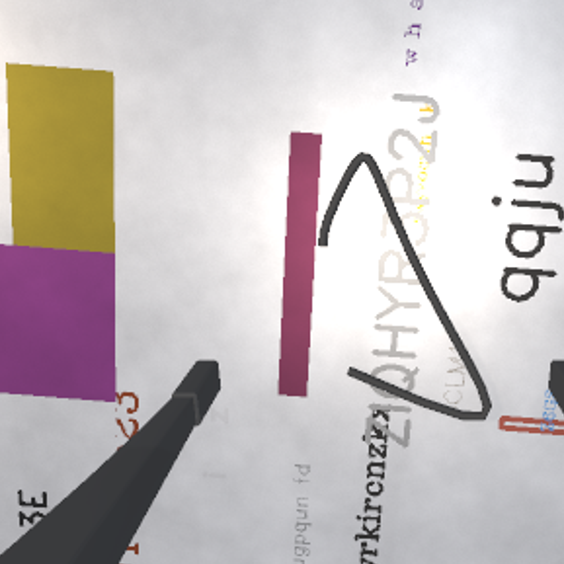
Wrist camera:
point (557, 465) camera distance: 32 cm
point (328, 77) distance from viewpoint: 32 cm
depth at point (326, 377): 35 cm
dist point (557, 465) to point (326, 377): 16 cm
point (506, 301) range from camera: 32 cm
point (525, 455) depth: 33 cm
point (412, 135) to point (328, 77) straight line: 6 cm
point (387, 469) depth from viewpoint: 35 cm
